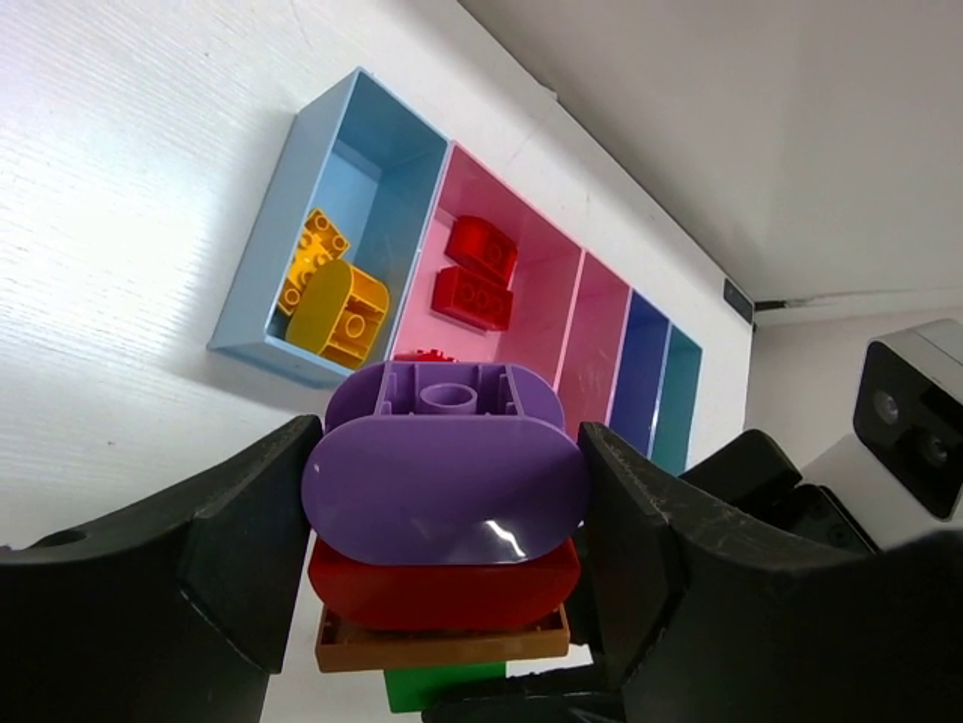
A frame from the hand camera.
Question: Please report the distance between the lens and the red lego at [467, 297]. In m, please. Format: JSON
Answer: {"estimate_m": 0.447}

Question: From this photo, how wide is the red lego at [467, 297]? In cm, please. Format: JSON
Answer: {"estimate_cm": 3.6}

